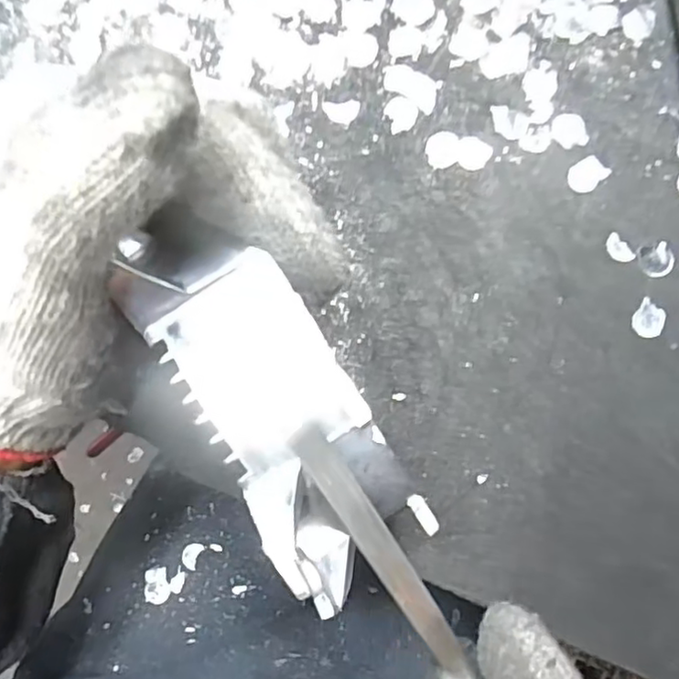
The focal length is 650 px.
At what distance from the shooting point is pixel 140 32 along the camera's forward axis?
332 mm

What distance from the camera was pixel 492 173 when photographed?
12.89 inches

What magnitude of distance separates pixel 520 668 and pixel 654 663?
0.17 metres

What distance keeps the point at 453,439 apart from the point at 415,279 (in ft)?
0.26

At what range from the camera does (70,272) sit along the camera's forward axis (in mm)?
147

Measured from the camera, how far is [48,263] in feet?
0.47

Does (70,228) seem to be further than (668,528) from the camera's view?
No

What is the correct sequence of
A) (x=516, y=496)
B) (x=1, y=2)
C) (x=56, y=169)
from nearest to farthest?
(x=56, y=169) < (x=516, y=496) < (x=1, y=2)

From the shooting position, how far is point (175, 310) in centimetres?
17.9

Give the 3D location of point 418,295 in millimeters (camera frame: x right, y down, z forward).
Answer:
(37, -18, 315)

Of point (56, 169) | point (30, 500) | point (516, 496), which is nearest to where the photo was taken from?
point (56, 169)

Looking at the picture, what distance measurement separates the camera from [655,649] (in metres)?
0.29

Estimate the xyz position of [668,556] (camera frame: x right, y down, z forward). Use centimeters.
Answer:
(15.5, 10.4, 30.1)

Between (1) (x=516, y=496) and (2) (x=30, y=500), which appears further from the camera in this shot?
(1) (x=516, y=496)

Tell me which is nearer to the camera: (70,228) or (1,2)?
(70,228)

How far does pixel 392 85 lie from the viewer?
1.090 feet

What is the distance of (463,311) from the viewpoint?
1.035ft

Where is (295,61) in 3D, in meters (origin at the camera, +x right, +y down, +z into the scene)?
(-0.022, -0.128, 0.332)

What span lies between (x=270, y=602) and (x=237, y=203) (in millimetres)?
261

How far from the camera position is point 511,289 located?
31.9cm

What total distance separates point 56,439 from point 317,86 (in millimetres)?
208

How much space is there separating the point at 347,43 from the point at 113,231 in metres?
0.23

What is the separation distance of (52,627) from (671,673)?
0.33 m
